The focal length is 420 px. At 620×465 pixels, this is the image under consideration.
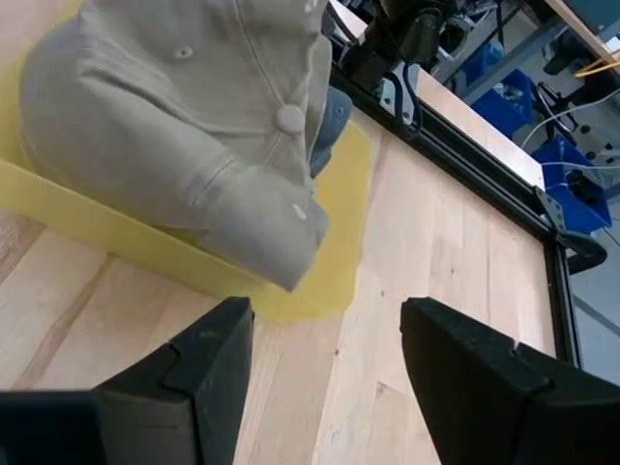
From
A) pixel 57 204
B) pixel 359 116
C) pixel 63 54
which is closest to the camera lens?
pixel 63 54

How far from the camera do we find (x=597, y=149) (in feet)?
10.31

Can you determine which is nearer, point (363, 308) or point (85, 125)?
point (85, 125)

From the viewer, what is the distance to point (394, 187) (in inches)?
18.63

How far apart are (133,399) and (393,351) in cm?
35.7

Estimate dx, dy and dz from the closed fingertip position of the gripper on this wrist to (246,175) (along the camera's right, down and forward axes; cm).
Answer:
(-3.8, -4.9, 10.5)

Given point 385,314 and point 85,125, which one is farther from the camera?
point 385,314

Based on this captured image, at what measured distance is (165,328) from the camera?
0.897 ft

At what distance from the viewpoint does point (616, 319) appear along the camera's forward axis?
2.35 m

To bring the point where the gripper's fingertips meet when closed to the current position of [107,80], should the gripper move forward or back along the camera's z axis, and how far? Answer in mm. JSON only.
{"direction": "forward", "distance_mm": 86}

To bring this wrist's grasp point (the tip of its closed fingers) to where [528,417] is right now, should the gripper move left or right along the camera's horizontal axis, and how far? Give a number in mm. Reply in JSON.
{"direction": "right", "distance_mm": 26}

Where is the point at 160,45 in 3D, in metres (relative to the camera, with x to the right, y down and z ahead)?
(-0.080, -0.100, 0.219)

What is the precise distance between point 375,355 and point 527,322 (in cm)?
24.6

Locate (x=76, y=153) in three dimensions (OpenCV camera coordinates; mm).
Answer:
(-121, -41, 209)

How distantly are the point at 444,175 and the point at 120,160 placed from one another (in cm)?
43.1

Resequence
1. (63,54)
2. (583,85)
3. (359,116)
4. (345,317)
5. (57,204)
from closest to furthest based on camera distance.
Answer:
1. (63,54)
2. (57,204)
3. (345,317)
4. (359,116)
5. (583,85)

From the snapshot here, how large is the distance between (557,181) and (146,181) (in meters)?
2.50

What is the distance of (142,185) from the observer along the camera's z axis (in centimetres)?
20.8

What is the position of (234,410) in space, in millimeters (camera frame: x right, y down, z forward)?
(-15, 36, 82)

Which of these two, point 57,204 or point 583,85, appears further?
point 583,85

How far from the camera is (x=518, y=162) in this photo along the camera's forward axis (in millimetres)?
658

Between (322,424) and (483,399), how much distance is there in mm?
265

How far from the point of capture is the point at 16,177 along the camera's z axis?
0.688ft

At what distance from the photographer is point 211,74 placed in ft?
0.76

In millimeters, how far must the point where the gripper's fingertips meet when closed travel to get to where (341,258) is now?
261

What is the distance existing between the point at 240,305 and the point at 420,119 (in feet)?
1.53

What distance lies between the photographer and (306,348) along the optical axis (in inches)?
12.86
